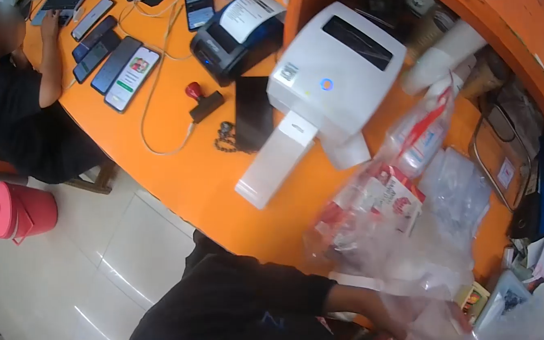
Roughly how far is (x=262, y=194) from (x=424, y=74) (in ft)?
1.404

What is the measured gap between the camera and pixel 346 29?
369 mm

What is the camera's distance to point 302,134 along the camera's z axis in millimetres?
441

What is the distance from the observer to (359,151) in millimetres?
485

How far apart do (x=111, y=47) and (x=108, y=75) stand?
95 mm

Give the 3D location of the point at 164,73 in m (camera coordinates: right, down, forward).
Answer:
(-0.250, -0.221, 0.513)

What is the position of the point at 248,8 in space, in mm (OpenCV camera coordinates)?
(-48, -321, 424)

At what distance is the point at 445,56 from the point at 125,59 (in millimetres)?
725

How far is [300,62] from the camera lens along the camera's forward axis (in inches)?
14.65

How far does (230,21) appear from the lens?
1.429 feet

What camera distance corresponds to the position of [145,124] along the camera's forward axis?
0.506 meters

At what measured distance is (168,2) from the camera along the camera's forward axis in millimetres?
523

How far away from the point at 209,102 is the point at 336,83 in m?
0.264

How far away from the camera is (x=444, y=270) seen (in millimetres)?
432

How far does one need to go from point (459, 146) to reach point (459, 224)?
197 millimetres

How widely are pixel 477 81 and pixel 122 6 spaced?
40.00 inches

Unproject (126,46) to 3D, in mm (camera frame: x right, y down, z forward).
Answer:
(-378, -313, 511)

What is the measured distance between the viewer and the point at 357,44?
0.364 meters
